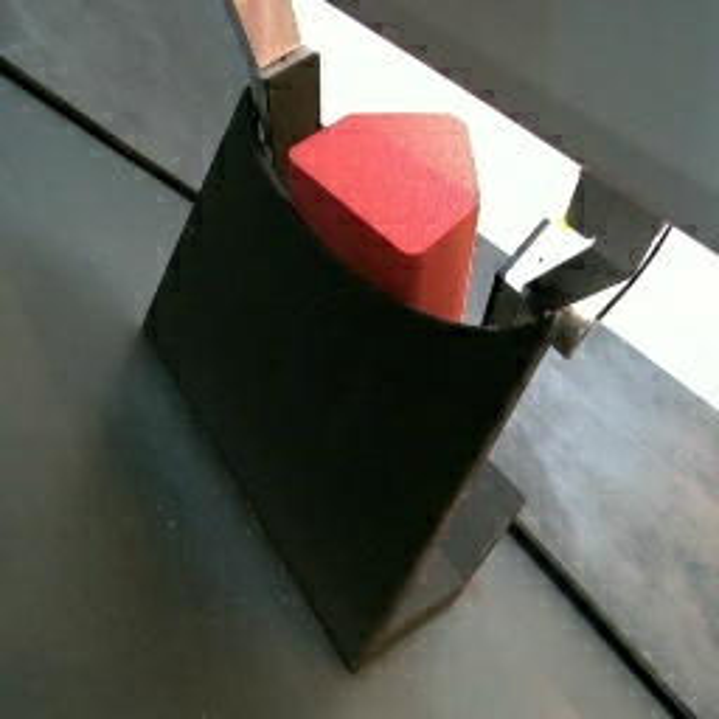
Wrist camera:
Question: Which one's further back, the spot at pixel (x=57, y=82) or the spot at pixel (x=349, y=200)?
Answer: The more distant is the spot at pixel (x=57, y=82).

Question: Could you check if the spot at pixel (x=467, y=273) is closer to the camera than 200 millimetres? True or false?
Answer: true

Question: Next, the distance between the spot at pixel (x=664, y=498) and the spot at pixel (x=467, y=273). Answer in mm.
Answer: 277 millimetres

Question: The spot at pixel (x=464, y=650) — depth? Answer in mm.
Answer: It's 143 millimetres away.

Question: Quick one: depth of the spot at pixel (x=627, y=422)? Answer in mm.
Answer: Around 345 millimetres.

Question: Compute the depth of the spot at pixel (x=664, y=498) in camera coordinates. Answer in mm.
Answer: I'd estimate 308 millimetres.

